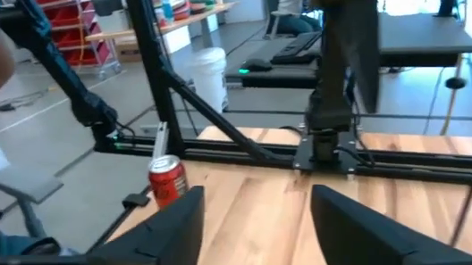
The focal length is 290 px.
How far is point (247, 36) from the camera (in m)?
4.33
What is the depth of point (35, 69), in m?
5.15
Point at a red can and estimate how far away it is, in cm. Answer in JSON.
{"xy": [167, 172], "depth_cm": 48.5}
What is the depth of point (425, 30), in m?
0.96
